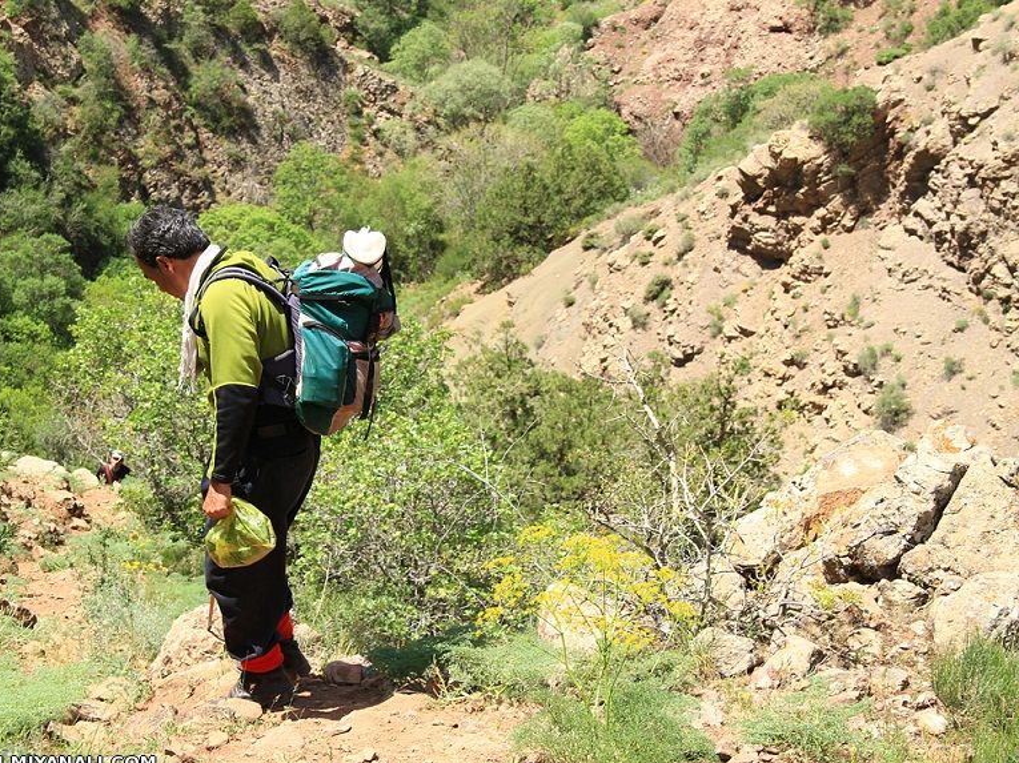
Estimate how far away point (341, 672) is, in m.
3.94
